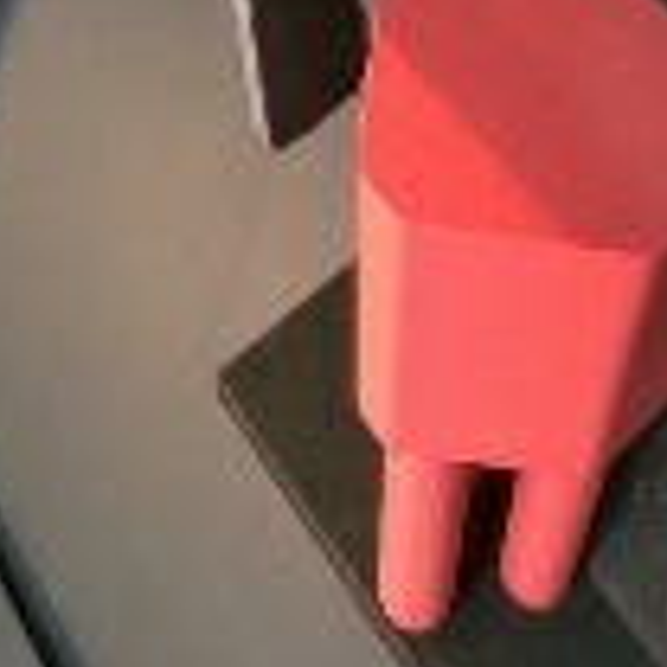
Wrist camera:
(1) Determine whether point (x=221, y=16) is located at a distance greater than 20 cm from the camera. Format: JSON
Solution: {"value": true}
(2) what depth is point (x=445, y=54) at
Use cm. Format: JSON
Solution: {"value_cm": 13.5}
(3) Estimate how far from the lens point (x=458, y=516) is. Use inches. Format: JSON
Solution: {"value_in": 7.0}
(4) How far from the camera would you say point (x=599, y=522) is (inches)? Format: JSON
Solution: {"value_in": 8.2}
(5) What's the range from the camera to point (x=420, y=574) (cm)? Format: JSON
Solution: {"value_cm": 18.9}
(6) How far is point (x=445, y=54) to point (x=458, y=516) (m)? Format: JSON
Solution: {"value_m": 0.068}
